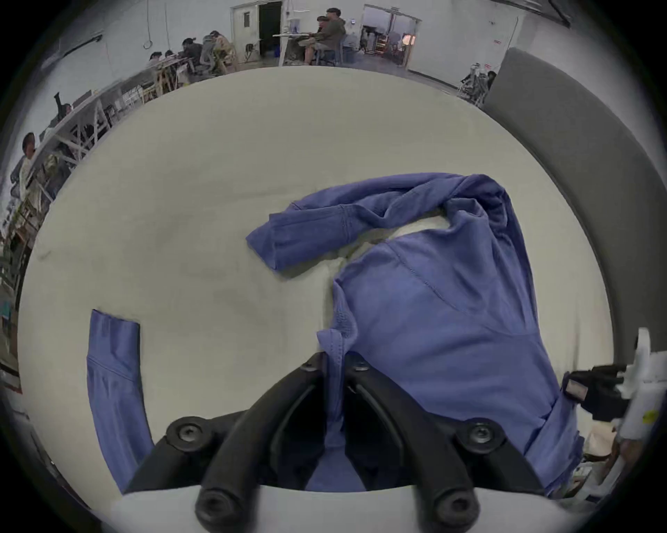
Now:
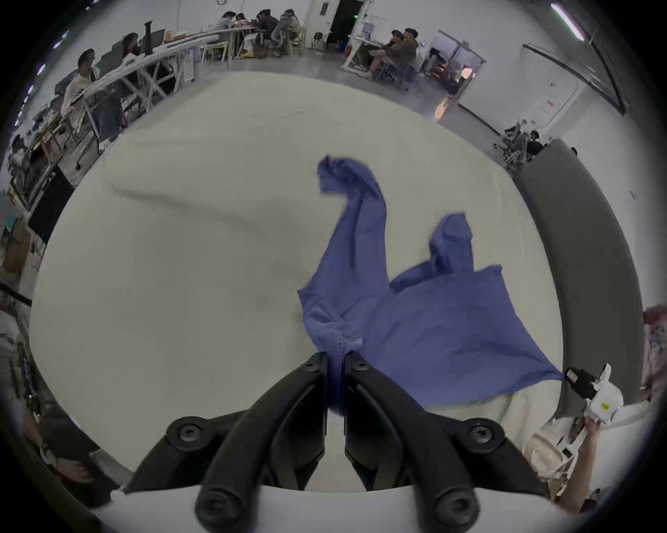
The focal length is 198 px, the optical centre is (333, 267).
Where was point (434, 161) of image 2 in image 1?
[357, 95]
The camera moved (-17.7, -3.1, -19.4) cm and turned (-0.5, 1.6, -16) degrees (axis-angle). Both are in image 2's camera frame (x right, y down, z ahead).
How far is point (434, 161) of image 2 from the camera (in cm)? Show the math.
In image 1: (357, 95)
Lens distortion: too large to triangulate
Depth ≈ 55.2 cm
